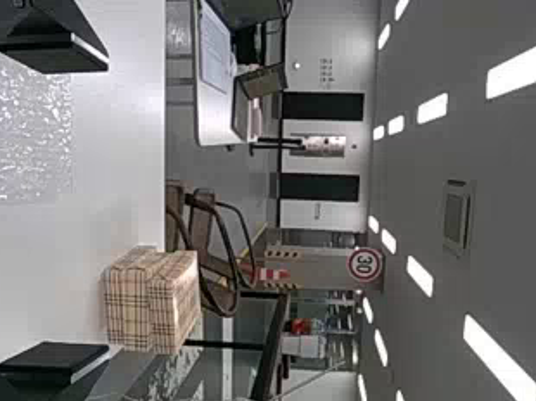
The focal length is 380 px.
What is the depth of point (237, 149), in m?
5.275
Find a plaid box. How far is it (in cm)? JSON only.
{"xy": [175, 282], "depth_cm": 45.9}
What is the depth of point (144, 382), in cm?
245.7
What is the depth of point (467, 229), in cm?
392.1
